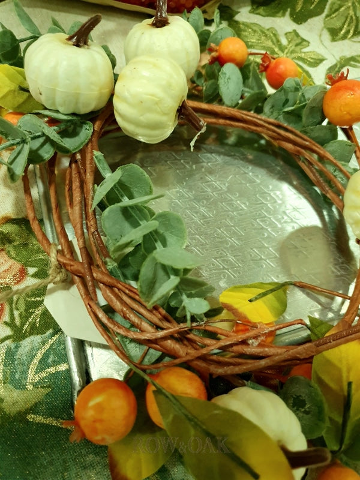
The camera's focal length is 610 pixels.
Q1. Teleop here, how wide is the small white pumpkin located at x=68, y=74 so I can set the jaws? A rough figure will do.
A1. 2 in.

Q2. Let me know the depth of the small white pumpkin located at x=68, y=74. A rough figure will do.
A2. 12 in.

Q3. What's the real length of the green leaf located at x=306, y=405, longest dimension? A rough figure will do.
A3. 1 in.

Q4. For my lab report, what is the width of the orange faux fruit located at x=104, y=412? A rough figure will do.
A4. 1 in.

